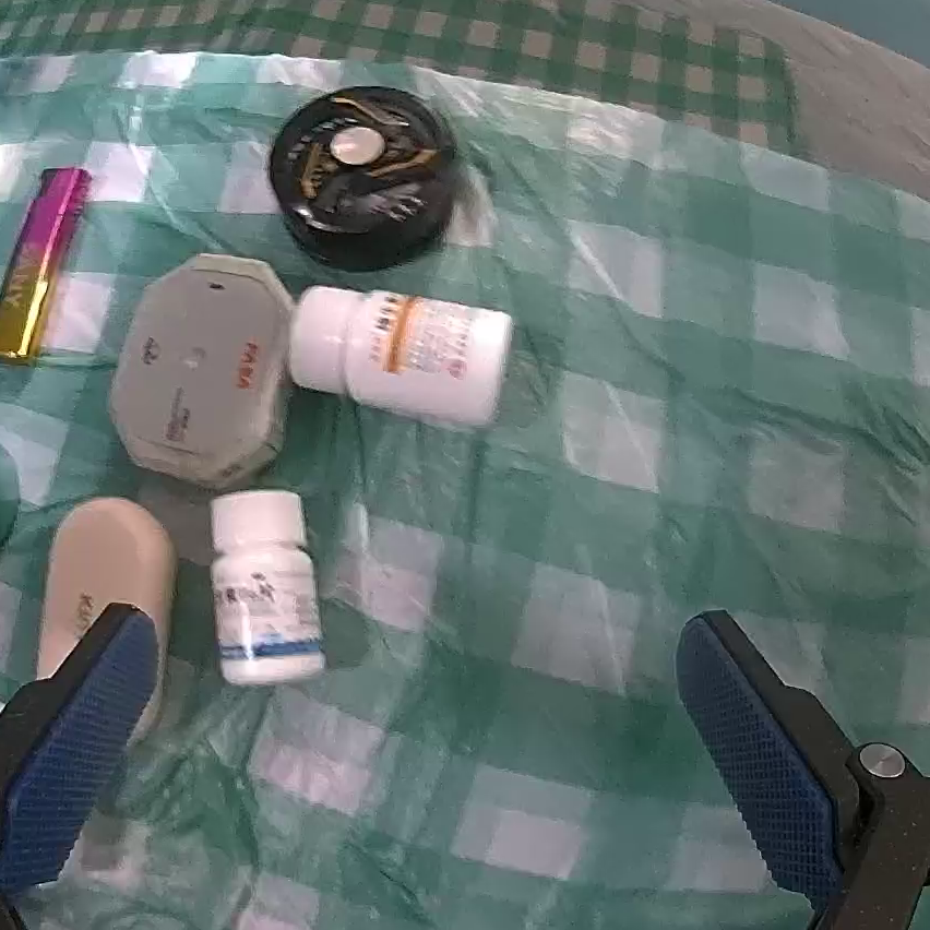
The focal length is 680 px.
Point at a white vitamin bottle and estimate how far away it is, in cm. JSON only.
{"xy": [262, 574], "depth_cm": 16.5}
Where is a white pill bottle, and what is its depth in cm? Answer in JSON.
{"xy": [419, 358], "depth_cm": 17.0}
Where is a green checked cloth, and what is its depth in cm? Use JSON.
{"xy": [250, 3], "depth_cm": 65.0}
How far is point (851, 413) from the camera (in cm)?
18.7
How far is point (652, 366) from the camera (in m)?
0.20
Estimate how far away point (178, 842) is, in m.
0.17
